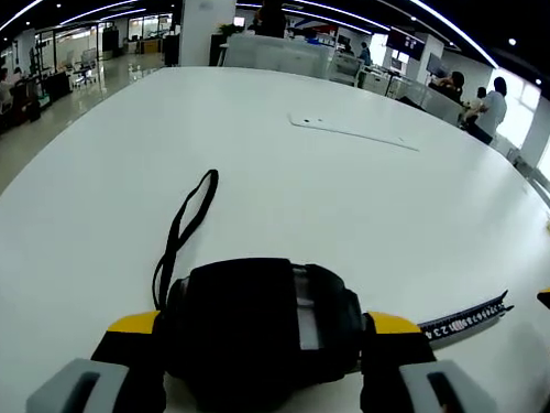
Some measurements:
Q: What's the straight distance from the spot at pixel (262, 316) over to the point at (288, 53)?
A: Approximately 105.4cm.
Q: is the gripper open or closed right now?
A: It looks partly open, with its two fingers apart on either side of a black object.
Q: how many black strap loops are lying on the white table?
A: There is one black strap loop.
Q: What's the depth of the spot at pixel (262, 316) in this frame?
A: 6.1cm or so.
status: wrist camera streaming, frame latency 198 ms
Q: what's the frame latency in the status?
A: The frame latency is 198 ms.
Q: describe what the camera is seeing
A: A gripper with yellow and black fingers is at a black object with a wrist strap and a strip of measuring tape on a large white table, with an office and several people in the background.
